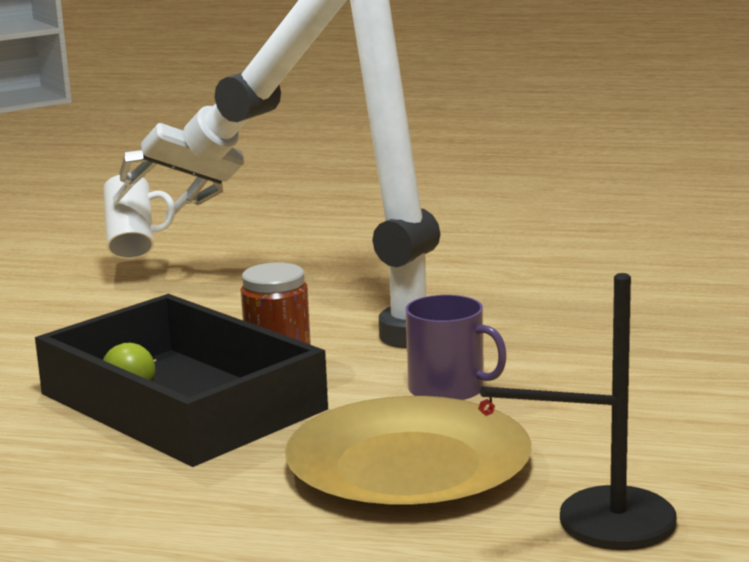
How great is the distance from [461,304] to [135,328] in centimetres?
41.6

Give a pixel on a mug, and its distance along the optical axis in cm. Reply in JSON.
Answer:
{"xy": [448, 347], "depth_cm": 170.2}

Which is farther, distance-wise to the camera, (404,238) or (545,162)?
(545,162)

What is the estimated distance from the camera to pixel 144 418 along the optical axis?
1633 mm

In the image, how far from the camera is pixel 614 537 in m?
1.384

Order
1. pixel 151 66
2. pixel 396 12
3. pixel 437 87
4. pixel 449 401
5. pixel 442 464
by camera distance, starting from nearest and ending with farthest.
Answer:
pixel 442 464
pixel 449 401
pixel 437 87
pixel 151 66
pixel 396 12

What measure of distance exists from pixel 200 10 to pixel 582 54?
1.445 metres

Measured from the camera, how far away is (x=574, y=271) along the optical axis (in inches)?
84.45

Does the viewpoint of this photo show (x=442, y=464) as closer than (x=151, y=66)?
Yes

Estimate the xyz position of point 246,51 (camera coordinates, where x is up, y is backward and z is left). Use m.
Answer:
(0.613, -3.928, 0.341)

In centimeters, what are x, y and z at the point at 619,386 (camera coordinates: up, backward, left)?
(-9.9, -138.2, -23.0)

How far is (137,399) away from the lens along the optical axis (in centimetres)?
163.4

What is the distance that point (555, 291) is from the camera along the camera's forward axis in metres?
2.069

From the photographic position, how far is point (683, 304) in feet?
6.571

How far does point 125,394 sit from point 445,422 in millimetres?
361

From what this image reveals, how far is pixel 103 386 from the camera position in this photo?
1.679 metres

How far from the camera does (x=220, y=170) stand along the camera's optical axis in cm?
207.0

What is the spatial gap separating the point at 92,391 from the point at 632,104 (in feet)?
5.843
